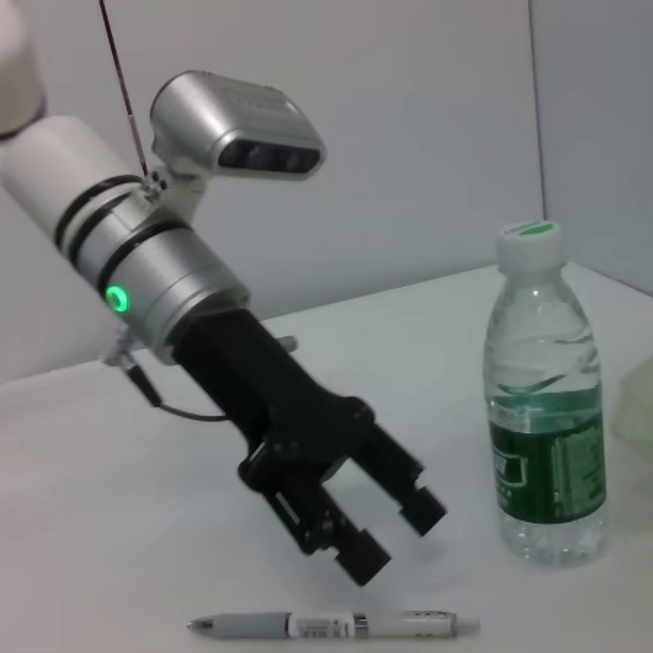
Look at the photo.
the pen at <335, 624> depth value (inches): 17
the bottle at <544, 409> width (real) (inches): 2
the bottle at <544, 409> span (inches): 7
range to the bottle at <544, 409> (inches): 17
